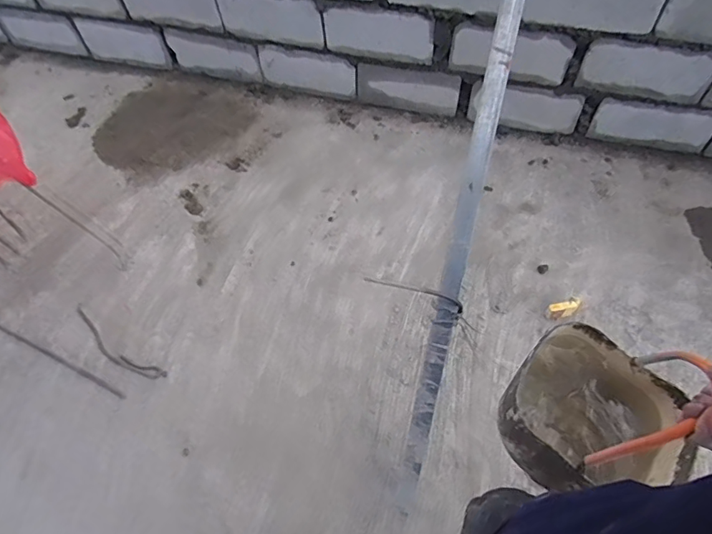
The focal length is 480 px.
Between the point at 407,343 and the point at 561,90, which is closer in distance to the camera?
the point at 407,343

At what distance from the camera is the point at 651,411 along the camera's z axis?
917 millimetres

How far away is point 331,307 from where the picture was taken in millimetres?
1485

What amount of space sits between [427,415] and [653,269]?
36.40 inches

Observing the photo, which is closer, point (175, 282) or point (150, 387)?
point (150, 387)

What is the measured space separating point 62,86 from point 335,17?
1209mm

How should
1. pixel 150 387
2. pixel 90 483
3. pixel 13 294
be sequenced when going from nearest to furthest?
pixel 90 483 < pixel 150 387 < pixel 13 294

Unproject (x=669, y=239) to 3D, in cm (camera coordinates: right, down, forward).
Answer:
(103.1, -8.9, 157.0)

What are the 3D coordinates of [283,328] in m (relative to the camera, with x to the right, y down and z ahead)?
(-0.220, 0.187, 1.460)

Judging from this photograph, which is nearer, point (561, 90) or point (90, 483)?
point (90, 483)

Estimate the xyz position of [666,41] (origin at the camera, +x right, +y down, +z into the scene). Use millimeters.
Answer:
(927, -674, 1439)

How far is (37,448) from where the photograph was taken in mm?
1290

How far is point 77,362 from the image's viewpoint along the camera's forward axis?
55.54 inches

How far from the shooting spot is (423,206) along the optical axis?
5.537 ft

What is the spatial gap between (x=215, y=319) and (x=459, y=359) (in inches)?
29.22

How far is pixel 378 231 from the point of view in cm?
163.2

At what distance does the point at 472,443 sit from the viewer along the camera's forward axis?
127.2 centimetres

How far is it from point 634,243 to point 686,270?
16.9 cm

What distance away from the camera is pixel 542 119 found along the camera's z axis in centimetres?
174.2

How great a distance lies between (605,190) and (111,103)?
1.90 metres

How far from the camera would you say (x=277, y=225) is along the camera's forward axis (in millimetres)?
1660

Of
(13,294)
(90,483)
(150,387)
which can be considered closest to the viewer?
(90,483)

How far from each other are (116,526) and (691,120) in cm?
212.9
